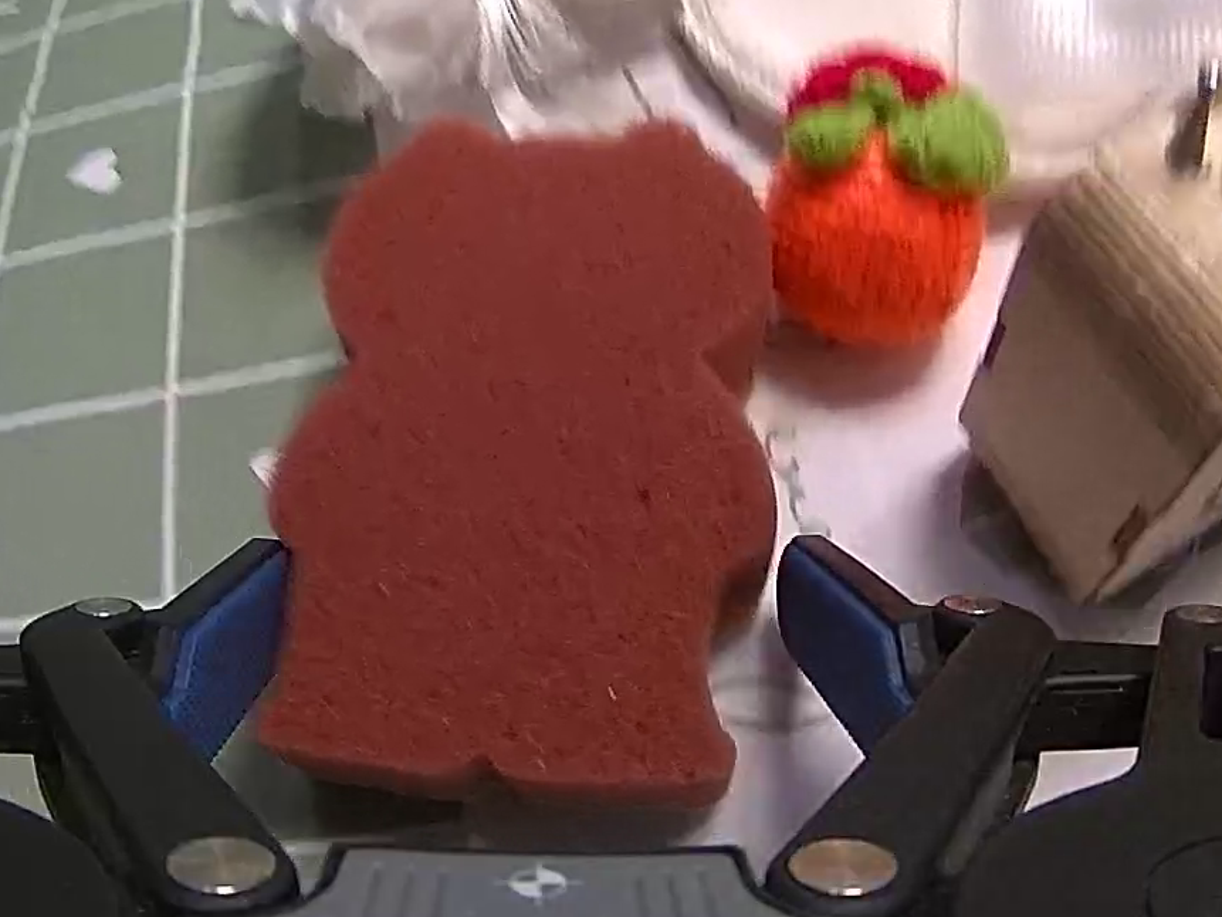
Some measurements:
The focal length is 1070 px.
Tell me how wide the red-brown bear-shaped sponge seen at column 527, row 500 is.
70mm
